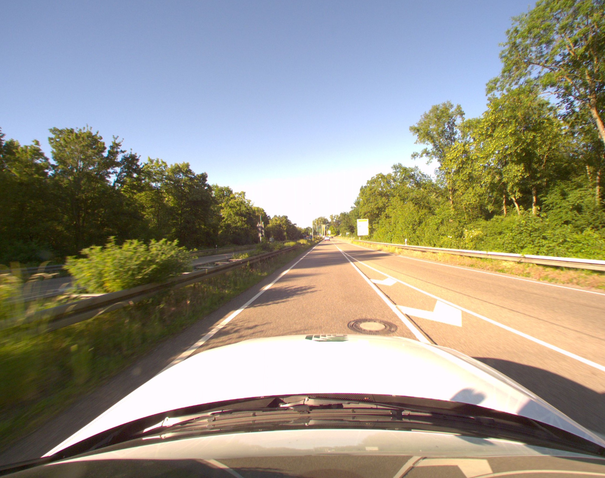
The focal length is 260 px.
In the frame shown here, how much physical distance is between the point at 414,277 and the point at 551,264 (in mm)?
5128

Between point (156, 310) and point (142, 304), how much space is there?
0.56 metres

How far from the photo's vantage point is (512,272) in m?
9.63

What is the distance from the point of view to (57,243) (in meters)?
39.4

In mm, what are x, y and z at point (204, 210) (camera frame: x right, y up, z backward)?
(-14390, 4234, -39343)

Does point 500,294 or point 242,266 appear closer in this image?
point 500,294

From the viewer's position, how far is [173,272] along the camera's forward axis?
18.6 feet

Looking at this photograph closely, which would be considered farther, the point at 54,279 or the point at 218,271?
the point at 54,279

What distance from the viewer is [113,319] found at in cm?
450

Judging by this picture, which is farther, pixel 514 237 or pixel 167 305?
pixel 514 237

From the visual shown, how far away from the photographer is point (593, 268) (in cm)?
729

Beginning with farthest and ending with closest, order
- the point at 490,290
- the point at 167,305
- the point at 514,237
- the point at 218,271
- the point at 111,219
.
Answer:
the point at 111,219, the point at 514,237, the point at 218,271, the point at 490,290, the point at 167,305

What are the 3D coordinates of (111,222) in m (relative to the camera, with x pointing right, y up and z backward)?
(-20.41, 1.80, -29.55)

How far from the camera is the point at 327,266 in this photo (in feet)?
46.0

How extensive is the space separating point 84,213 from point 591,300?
3868 cm

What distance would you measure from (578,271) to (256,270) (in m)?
11.0

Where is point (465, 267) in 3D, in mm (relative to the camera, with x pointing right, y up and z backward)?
(7935, -1397, -11903)

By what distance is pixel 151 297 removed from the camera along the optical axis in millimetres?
5298

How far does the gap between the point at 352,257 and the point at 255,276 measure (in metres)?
10.9

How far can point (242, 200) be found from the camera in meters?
63.5

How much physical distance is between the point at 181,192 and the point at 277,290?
35323 mm

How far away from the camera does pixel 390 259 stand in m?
17.1

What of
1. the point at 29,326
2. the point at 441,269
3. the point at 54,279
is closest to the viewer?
the point at 29,326
